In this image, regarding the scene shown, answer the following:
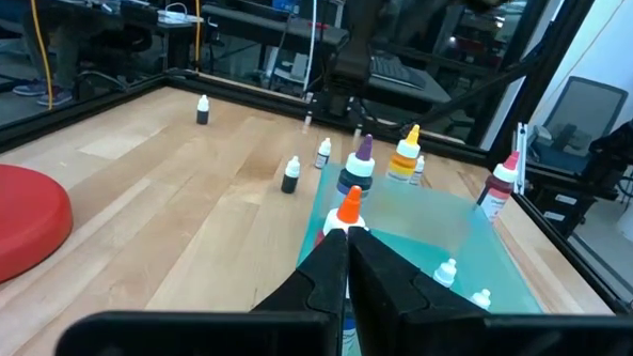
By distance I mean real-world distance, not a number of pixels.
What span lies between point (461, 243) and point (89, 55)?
2228mm

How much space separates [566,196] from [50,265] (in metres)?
0.936

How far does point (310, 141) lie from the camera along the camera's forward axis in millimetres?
665

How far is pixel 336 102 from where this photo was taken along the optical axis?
729 mm

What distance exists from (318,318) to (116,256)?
0.314m

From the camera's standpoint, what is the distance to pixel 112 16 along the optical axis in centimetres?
162.7

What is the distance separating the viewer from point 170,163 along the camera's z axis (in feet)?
1.509

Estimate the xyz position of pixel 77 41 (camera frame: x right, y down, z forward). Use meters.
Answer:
(-1.251, -0.714, 1.798)

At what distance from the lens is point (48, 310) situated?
0.234 m

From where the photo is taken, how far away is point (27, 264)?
0.834ft

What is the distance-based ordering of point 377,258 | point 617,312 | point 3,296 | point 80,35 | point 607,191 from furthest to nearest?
point 80,35 > point 607,191 > point 617,312 > point 3,296 > point 377,258

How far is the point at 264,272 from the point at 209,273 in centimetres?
4.9

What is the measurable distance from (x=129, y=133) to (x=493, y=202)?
526 millimetres

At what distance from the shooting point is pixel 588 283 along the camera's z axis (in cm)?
44.3

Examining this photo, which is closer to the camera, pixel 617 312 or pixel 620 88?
pixel 617 312

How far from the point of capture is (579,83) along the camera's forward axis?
200.5cm

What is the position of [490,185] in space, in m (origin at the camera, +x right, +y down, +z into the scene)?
(0.233, 0.010, 0.461)

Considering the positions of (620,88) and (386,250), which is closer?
(386,250)

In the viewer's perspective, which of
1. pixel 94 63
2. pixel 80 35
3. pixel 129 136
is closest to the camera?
pixel 129 136

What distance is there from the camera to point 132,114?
0.575 metres

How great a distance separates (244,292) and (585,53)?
2.591m

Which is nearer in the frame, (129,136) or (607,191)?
(129,136)

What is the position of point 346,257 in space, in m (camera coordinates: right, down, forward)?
(0.007, 0.019, 0.083)
